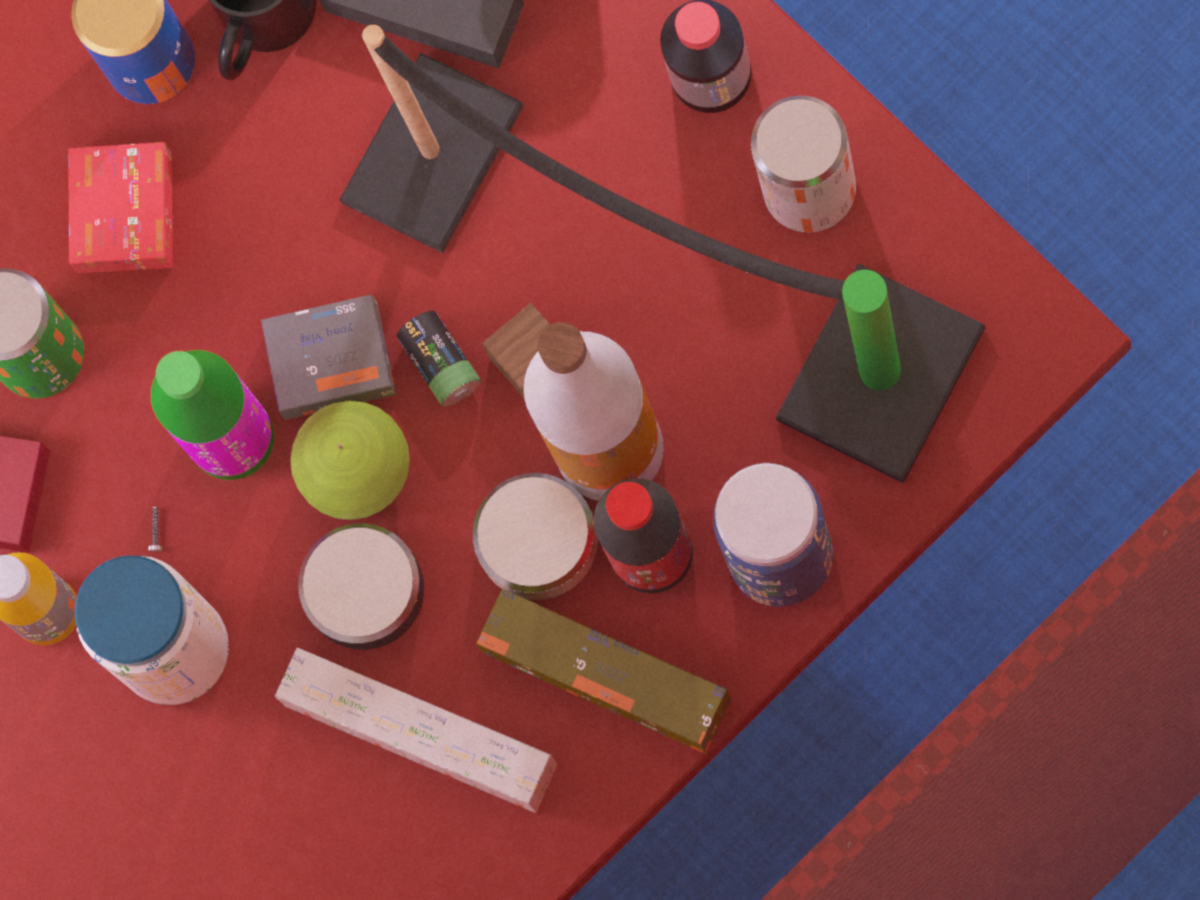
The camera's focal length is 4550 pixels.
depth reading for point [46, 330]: 3.15 meters.
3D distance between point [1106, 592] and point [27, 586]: 0.84 meters.
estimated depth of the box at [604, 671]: 3.13 meters.
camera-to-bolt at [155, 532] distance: 3.22 meters.
